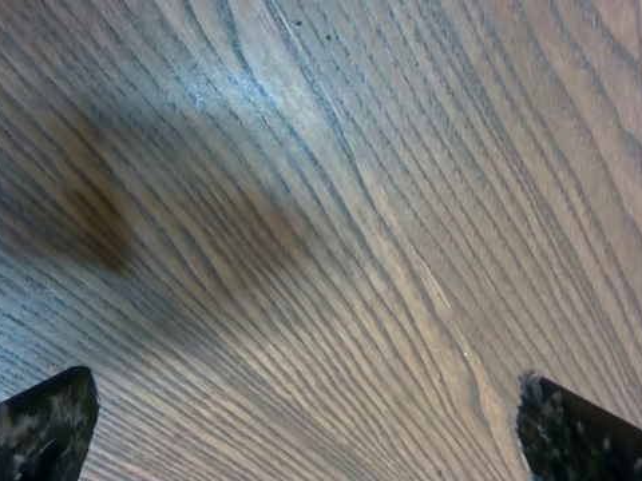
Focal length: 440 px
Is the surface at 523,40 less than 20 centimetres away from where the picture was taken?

yes

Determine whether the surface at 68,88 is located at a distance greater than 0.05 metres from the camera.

yes

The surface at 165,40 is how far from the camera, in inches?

Around 4.0 inches.

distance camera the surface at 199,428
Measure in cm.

Approximately 15.1 centimetres.

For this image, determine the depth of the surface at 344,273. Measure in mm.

Roughly 152 millimetres.

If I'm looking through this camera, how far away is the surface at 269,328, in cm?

Close to 14.7 centimetres.

